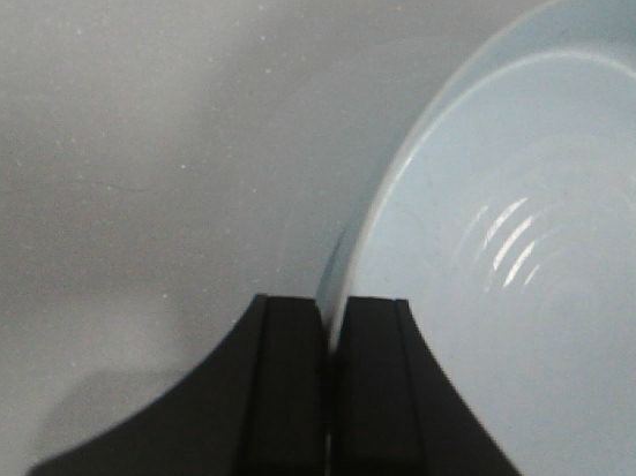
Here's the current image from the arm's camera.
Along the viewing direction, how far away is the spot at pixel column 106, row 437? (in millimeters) It's about 72 millimeters away.
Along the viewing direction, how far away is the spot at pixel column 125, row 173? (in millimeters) It's about 140 millimeters away.
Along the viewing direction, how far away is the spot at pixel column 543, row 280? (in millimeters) It's about 164 millimeters away.
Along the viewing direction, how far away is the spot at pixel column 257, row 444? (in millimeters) It's about 74 millimeters away.
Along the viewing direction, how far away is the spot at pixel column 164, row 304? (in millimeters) It's about 149 millimeters away.
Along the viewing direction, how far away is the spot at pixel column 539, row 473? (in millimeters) It's about 173 millimeters away.
